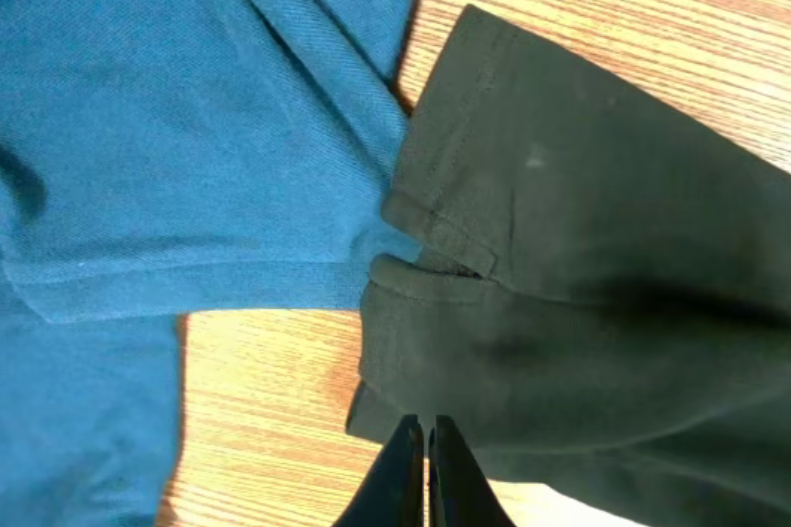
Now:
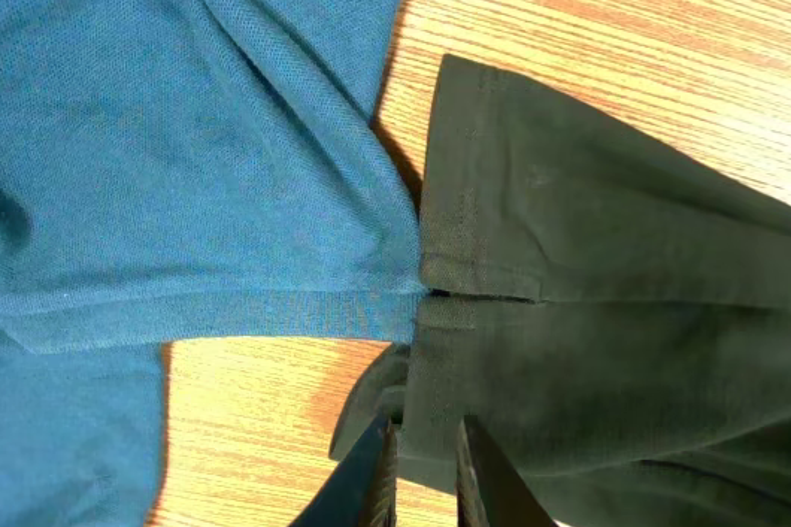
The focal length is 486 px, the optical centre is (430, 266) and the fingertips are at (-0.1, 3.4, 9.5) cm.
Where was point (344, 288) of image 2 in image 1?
[362, 260]
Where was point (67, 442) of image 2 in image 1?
[86, 413]
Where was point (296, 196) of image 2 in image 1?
[314, 163]
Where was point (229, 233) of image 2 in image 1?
[244, 203]
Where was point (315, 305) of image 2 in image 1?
[332, 277]
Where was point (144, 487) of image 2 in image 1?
[162, 459]
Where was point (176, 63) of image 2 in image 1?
[191, 24]
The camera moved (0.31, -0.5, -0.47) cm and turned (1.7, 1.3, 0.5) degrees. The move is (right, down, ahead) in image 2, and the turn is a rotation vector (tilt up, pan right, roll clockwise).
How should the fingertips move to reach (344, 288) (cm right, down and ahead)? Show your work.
In image 1: (362, 260)
Lens distortion: small
Corrected for the turn = (362, 260) rotated by (-1.7, -1.3, -0.5) degrees = (351, 275)
Shift in y = 275 − 288 = -13 px
Pixels from centre = 275 − 266 = 9 px
Depth = (focal length × move down − pixels from centre × move ahead) ÷ shift = (486 × (-0.5) − 9 × (-0.47)) ÷ (-13) = (-243 − (-4.23)) ÷ (-13) = -238.77 ÷ (-13) = 18.4 cm
Right of the camera = (x − centre x) × depth ÷ focal length = (344 − 430) × 18.4 ÷ 486 = -3.3 cm
Down from the camera = (y − centre y) × depth ÷ focal length = (288 − 266) × 18.4 ÷ 486 = 0.8 cm
Offset = (right, down, depth) − fingertips = (-3.3, 0.8, 18.4) − (-0.1, 3.4, 9.5) = (-3.2, -2.6, 8.9) cm
Between the fingers? no
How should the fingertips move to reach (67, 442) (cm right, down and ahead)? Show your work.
In image 1: (86, 413)
Lens distortion: small
Corrected for the turn = (86, 413) rotated by (-1.7, -1.3, -0.5) degrees = (67, 435)
Shift in y = 435 − 442 = -7 px, too small to triangulate
Depth ≈ 20.9 cm
Right of the camera ≈ -15.8 cm
Down from the camera ≈ 7.7 cm
Offset = (right, down, depth) − fingertips = (-15.8, 7.7, 20.9) − (-0.1, 3.4, 9.5) = (-15.7, 4.3, 11.4) cm
Between the fingers? no
